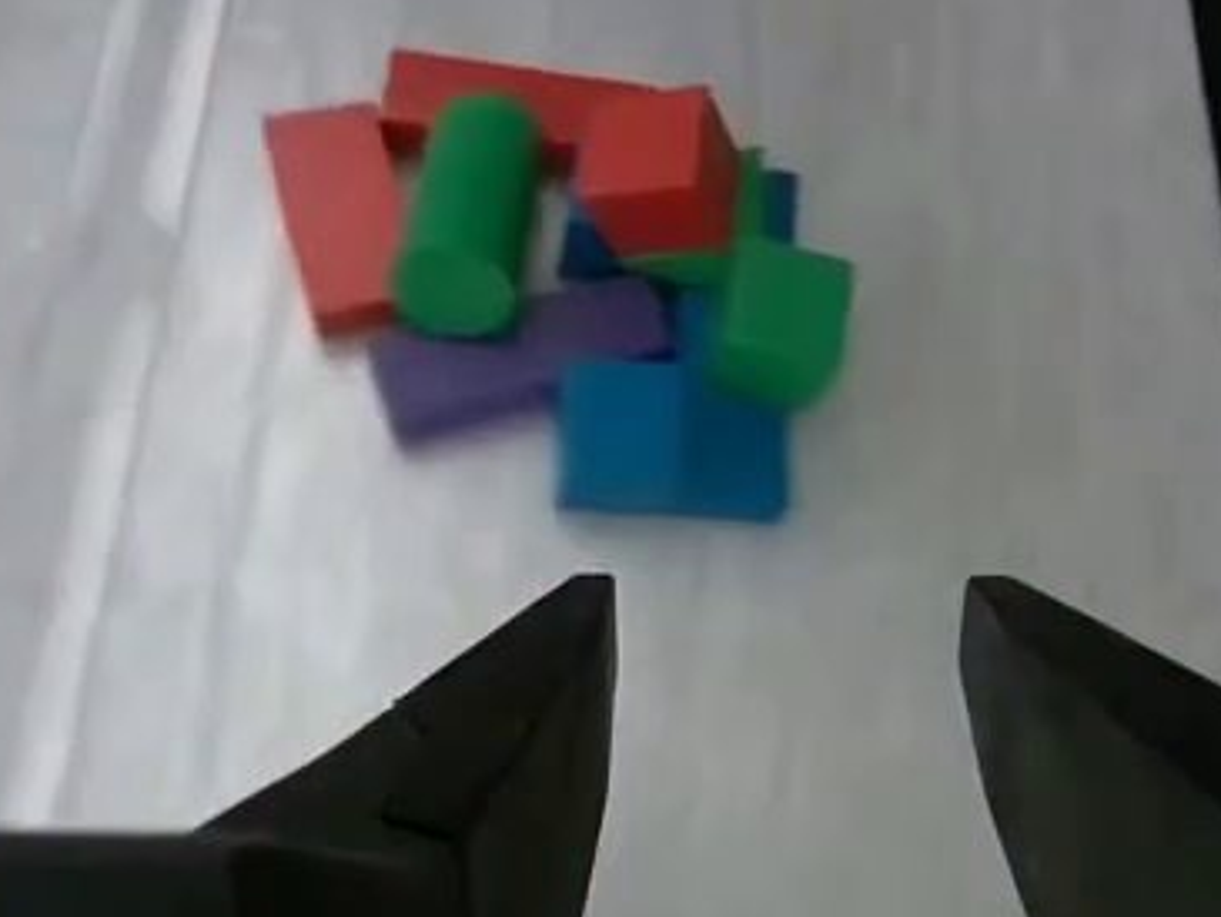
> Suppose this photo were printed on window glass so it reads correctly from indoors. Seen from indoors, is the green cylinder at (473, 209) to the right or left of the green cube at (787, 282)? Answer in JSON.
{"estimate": "left"}
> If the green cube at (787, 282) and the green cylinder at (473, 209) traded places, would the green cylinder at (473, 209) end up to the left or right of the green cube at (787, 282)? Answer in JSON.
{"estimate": "right"}
